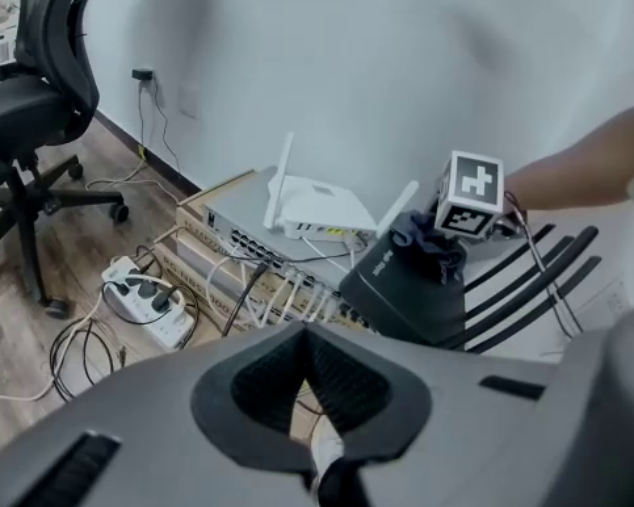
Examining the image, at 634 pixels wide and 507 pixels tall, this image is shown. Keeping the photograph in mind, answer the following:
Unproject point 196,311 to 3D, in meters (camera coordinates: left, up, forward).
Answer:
(0.260, -0.135, 0.390)

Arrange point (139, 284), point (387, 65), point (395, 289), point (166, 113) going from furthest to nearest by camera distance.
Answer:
1. point (166, 113)
2. point (139, 284)
3. point (387, 65)
4. point (395, 289)

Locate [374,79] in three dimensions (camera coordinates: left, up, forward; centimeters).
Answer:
(-11.5, 32.1, 28.2)

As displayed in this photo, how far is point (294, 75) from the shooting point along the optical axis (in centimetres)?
31.8

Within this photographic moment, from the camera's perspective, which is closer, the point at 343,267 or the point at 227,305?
the point at 343,267

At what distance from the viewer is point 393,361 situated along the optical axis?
0.235 ft

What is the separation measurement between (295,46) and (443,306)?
0.539 m

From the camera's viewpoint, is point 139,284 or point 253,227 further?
point 139,284

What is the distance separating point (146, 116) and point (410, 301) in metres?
1.037

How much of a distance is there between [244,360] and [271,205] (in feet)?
0.664

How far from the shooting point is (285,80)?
1.086ft

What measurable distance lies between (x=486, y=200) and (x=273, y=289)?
30.9cm

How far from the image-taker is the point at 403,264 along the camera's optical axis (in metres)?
0.271

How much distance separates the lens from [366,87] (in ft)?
0.971

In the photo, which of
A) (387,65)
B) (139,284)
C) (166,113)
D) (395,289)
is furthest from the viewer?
(166,113)

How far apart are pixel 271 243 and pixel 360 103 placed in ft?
1.062

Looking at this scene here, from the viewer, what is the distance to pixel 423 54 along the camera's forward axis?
0.222 meters

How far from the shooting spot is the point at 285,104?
366mm

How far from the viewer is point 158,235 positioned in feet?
1.845

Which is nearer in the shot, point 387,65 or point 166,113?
point 387,65

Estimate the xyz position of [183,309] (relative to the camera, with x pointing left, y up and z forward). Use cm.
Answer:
(27.2, -12.3, 35.9)

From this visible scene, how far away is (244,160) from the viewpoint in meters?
0.500

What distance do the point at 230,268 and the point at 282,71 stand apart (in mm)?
425
